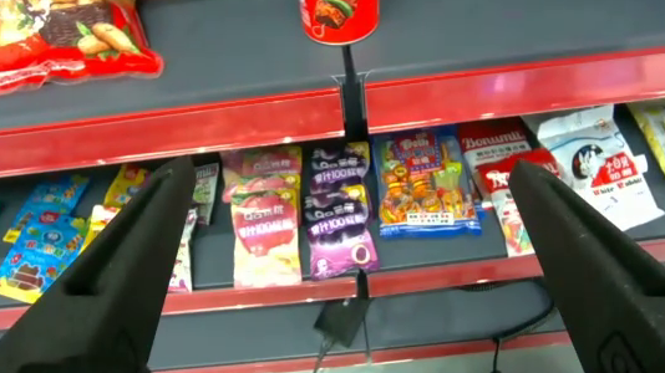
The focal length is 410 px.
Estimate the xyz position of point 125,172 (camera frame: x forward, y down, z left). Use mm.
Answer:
(799, -28, 409)

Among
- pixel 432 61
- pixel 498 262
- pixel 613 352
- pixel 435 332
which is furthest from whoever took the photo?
pixel 435 332

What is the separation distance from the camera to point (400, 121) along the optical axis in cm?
32.2

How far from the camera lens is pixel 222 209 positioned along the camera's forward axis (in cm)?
73.9

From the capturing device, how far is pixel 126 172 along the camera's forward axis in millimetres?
799

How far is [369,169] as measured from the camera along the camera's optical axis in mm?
748

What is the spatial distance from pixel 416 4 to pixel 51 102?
32.3cm

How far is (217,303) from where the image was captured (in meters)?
0.674

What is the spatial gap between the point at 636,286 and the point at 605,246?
12mm

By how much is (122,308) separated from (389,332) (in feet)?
3.214

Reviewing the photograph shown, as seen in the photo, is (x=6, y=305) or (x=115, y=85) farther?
(x=6, y=305)

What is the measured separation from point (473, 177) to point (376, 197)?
17.0cm

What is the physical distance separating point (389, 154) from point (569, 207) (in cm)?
63.1

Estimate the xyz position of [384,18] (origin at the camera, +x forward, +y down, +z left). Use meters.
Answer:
(0.352, -0.144, -0.044)

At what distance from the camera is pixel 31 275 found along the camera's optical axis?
75.5 cm

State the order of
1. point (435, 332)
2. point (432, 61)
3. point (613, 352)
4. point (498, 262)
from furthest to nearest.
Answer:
point (435, 332) > point (498, 262) > point (432, 61) > point (613, 352)

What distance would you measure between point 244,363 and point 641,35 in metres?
0.934

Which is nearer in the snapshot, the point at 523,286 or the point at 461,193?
the point at 461,193

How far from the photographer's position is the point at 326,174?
0.746 m

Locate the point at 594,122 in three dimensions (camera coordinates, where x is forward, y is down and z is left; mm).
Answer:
(721, -112, -457)

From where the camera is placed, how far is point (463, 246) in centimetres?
66.4

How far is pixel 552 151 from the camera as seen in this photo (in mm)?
700
